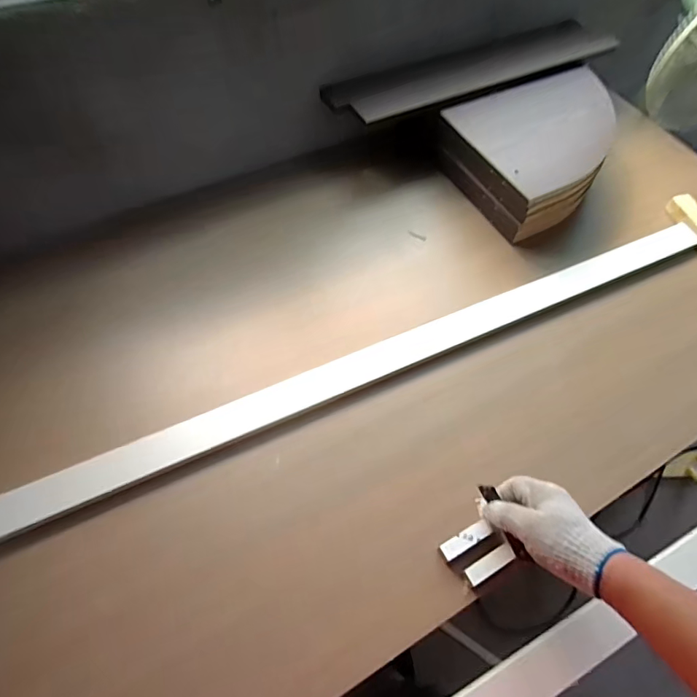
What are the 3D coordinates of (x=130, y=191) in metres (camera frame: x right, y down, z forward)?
(-0.340, -0.245, 0.743)

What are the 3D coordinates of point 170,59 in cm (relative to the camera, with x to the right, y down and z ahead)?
(-25.8, -42.0, 69.3)

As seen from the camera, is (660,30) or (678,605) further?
(660,30)

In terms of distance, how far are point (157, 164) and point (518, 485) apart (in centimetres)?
69.4

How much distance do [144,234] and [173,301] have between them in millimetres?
117

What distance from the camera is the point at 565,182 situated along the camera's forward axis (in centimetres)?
82.3

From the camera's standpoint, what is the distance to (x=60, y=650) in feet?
1.784

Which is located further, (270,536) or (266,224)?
(266,224)

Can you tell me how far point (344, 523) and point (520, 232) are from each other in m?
0.571

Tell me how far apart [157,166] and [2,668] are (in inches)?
26.83

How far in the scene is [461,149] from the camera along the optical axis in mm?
865

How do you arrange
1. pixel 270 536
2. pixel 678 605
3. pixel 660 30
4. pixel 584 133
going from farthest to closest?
pixel 660 30
pixel 584 133
pixel 270 536
pixel 678 605

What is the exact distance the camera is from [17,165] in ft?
2.150

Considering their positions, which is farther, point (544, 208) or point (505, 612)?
point (505, 612)

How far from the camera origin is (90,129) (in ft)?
2.245

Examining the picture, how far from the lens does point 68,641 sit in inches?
21.58

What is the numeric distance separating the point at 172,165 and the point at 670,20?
1307 millimetres

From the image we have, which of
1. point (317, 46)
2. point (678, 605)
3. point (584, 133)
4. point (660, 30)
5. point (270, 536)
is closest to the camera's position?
point (678, 605)

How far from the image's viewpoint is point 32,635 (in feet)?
1.797

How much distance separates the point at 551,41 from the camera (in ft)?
3.516

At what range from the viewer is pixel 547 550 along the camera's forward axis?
1.577 ft

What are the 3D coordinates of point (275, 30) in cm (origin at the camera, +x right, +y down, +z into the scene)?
(-11.1, -48.6, 72.8)

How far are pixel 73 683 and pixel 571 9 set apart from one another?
1.503 metres
